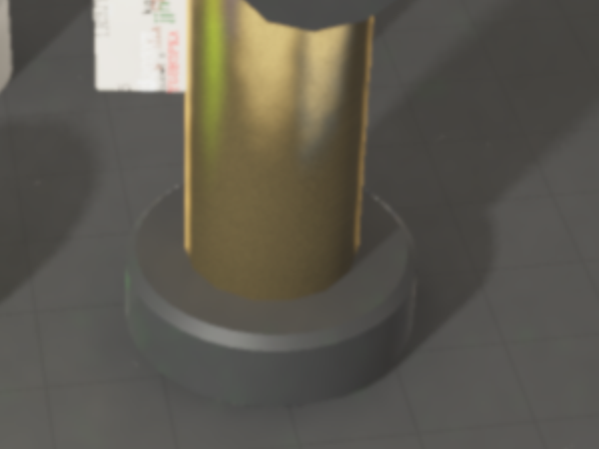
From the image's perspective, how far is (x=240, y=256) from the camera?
76.2 centimetres

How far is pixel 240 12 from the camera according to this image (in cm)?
70.0

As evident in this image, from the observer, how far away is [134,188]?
0.88 meters

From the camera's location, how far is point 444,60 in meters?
0.96

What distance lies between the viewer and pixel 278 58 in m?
0.71

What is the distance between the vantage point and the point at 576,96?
94.3 cm

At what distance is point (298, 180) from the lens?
0.74m
